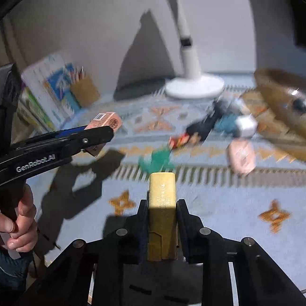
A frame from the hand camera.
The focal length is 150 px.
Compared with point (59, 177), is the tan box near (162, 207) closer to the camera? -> yep
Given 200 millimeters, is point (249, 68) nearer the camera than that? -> nope
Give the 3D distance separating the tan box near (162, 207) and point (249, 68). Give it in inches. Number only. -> 18.7
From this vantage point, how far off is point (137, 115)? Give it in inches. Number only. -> 13.3
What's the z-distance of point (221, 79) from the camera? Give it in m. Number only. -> 0.324
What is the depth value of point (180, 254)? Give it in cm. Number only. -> 12.1
